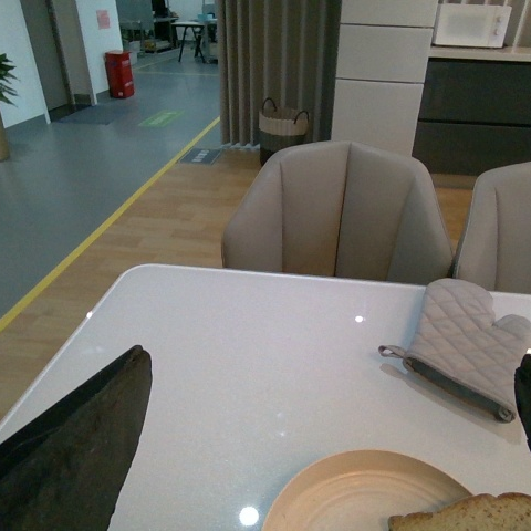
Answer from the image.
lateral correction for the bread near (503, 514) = Right
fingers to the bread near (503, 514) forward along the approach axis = 15 cm
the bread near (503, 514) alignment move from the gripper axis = 18 cm to the right / 31 cm down
